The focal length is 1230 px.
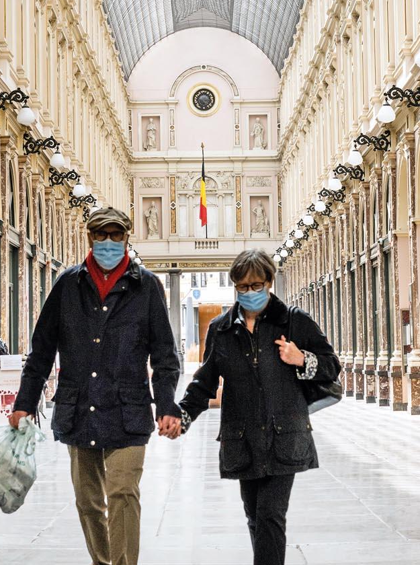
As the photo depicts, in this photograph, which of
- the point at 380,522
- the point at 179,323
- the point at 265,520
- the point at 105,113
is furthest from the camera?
the point at 179,323

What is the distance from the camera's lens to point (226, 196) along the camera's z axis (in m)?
62.0

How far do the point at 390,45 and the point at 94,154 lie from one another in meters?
20.5

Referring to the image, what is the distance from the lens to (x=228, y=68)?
2547 inches

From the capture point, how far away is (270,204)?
61.8 meters

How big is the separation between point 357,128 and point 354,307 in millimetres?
5068

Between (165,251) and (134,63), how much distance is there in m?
11.4

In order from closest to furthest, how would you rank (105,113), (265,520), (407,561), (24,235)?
(265,520)
(407,561)
(24,235)
(105,113)

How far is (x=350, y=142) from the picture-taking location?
109 ft

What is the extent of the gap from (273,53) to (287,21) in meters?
6.95

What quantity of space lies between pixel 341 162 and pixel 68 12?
9.51 m

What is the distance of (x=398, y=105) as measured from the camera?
23.7m

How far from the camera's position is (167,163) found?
62400 millimetres

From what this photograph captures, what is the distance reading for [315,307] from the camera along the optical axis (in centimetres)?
4401

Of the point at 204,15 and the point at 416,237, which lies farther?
the point at 204,15

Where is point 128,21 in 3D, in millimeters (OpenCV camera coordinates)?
(-3940, -12651, 59376)

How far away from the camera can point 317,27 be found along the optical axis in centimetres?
4341

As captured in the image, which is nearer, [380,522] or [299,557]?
[299,557]

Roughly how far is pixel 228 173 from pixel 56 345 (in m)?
56.5

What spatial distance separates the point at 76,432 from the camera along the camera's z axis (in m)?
5.63

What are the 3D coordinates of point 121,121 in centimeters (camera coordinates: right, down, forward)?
(-412, -748, 5702)

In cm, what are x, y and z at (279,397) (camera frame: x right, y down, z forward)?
(31, 52, 555)

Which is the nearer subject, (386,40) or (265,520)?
(265,520)
